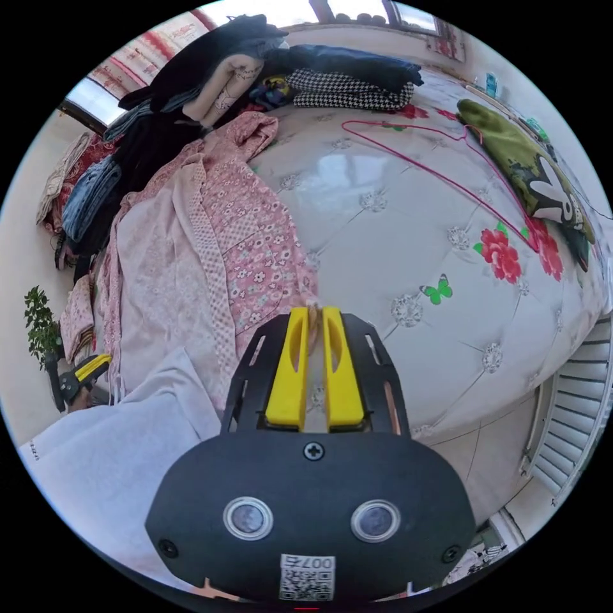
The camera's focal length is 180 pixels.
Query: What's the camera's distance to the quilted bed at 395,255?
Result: 16.4 cm
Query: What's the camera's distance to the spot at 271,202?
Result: 18.7 cm
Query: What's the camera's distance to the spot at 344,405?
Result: 6.3 cm
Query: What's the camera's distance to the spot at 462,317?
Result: 13.9 cm
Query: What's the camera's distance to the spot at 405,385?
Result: 14.3 cm
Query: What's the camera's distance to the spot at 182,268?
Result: 21.9 cm
